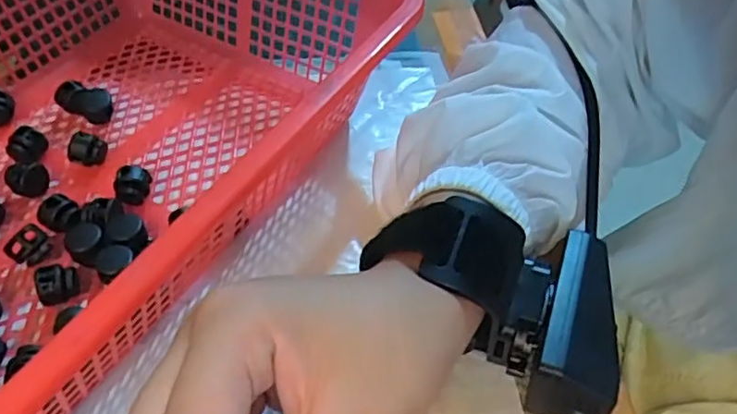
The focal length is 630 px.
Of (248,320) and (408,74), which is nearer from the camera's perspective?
(248,320)

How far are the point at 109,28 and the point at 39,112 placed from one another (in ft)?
0.254

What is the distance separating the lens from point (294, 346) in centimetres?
16.8

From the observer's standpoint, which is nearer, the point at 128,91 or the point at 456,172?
the point at 456,172

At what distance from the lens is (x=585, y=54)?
30.4 centimetres

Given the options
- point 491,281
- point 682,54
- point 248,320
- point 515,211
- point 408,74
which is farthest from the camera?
point 408,74

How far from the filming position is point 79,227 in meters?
0.280

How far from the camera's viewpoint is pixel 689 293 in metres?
0.309

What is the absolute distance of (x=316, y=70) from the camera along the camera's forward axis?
0.371m

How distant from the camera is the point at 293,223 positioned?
0.312 metres

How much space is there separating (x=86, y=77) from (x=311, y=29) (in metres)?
0.138

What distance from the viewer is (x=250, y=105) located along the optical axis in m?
0.360

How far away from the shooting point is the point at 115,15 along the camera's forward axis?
39.5 cm

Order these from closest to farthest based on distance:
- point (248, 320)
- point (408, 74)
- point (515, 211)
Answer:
point (248, 320), point (515, 211), point (408, 74)

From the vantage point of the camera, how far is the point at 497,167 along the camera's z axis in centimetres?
25.5

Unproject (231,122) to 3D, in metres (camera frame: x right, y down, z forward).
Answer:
(-0.076, -0.047, 0.349)

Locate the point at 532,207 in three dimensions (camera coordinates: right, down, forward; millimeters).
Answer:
(66, 0, 255)

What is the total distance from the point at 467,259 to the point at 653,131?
0.171 metres

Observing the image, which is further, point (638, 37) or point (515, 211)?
point (638, 37)

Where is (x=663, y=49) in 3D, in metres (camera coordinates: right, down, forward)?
(0.133, -0.071, 0.288)

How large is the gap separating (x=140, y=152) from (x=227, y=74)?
7.6 centimetres

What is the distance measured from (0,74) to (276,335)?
27.5cm

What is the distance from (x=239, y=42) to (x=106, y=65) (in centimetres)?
8.0
